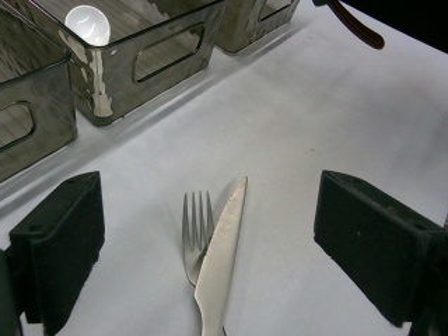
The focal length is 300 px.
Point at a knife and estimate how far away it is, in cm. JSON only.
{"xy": [212, 290], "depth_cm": 19.1}
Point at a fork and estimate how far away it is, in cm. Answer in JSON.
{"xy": [198, 230], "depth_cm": 21.6}
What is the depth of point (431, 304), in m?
0.06
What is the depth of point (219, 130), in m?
0.28
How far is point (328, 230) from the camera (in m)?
0.09
